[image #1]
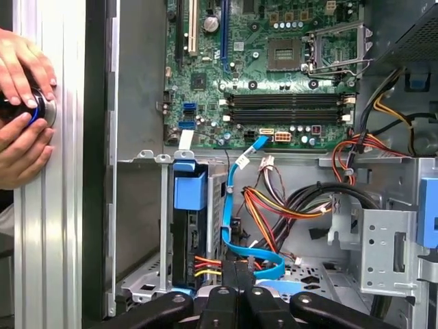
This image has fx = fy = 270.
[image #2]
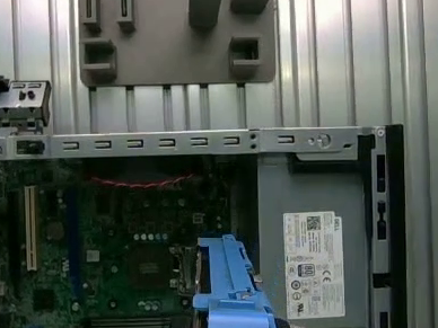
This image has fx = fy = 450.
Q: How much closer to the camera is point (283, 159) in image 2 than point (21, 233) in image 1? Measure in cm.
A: 11.4 centimeters
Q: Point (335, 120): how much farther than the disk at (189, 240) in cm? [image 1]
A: 9.8 centimeters
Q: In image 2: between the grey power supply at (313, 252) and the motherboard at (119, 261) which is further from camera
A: the motherboard
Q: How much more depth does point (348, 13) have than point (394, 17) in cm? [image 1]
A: 7.1 centimeters
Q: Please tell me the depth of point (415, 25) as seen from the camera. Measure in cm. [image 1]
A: 21.1 centimeters
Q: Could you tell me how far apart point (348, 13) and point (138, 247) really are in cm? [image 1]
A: 36.6 centimeters
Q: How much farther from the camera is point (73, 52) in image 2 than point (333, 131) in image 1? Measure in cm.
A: 13.8 centimeters
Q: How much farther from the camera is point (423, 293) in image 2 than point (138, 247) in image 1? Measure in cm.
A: 18.5 centimeters
